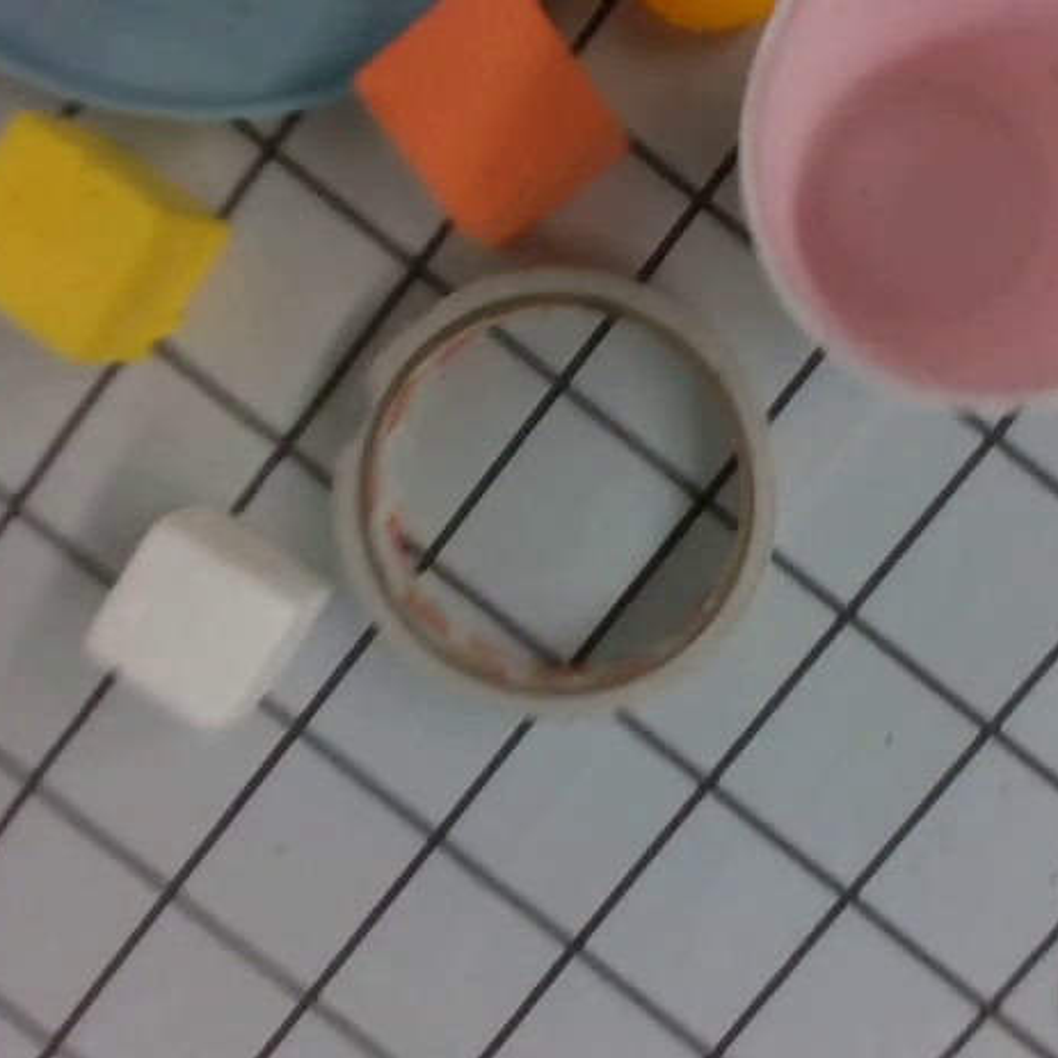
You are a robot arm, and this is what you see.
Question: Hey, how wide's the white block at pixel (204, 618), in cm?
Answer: 3.9 cm

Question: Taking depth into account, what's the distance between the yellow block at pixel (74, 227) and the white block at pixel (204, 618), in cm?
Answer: 8.3 cm

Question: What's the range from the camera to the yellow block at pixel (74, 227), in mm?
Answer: 281 mm

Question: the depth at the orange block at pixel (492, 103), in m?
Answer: 0.274 m

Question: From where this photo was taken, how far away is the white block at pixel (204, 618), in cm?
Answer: 29.3 cm

